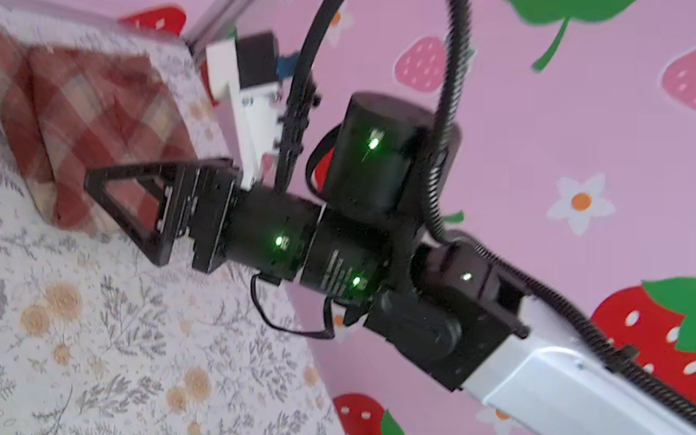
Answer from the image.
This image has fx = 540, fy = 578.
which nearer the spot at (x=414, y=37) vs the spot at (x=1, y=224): The spot at (x=1, y=224).
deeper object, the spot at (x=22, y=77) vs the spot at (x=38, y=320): The spot at (x=22, y=77).
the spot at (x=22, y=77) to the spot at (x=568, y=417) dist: 568 millimetres.
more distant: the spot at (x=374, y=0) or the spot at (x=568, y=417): The spot at (x=374, y=0).
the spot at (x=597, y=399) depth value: 324 millimetres.
